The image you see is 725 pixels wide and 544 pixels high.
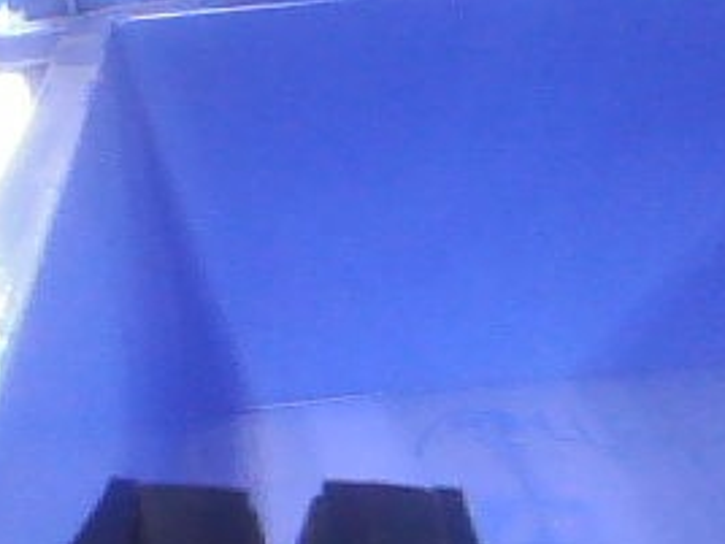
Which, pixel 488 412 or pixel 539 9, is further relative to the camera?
pixel 488 412

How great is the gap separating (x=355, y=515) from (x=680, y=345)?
0.46 metres

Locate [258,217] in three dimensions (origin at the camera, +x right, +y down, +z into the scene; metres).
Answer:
(-0.039, -0.020, 0.501)

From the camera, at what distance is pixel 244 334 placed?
52.3 centimetres

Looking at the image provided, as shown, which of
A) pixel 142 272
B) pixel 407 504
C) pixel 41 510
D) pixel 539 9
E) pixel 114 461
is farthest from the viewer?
pixel 539 9

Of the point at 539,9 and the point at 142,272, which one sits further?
the point at 539,9

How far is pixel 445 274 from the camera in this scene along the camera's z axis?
0.52m

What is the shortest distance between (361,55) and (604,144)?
0.10 meters

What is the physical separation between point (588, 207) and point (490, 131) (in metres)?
0.05

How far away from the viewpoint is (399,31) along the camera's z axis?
48.3cm

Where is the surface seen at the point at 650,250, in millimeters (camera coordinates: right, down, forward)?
(110, -8, 531)

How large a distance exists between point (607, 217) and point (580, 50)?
0.07 metres

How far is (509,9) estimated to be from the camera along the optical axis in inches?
19.16

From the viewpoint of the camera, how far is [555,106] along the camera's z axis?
0.50 m

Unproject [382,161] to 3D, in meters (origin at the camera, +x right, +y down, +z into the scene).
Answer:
(0.007, -0.041, 0.501)

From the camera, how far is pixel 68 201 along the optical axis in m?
0.31

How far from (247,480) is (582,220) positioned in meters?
0.16

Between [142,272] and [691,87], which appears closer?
[142,272]

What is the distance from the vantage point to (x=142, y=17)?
46.7 cm

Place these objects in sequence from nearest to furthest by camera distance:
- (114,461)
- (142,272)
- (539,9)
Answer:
(114,461) → (142,272) → (539,9)

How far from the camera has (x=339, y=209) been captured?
0.51 m

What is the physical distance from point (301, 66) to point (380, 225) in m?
0.07

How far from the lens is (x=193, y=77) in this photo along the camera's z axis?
1.565ft
